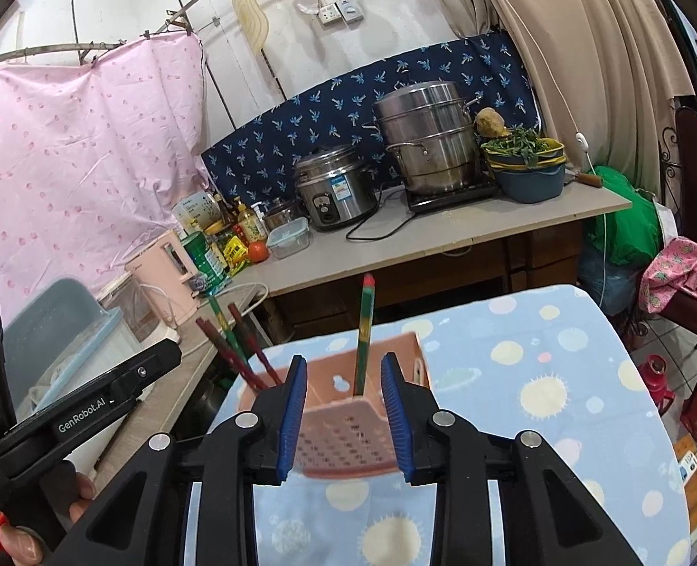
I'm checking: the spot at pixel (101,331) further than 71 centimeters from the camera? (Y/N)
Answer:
N
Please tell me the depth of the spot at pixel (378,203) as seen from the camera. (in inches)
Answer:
It's about 40.4 inches away.
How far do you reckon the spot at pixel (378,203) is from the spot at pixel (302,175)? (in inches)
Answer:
I get 11.4 inches.
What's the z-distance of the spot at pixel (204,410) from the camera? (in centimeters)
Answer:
Approximately 63.2 centimeters.
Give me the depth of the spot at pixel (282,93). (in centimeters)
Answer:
That's 108.8 centimeters.
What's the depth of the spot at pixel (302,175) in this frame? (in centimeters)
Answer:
Its depth is about 91.4 centimeters.
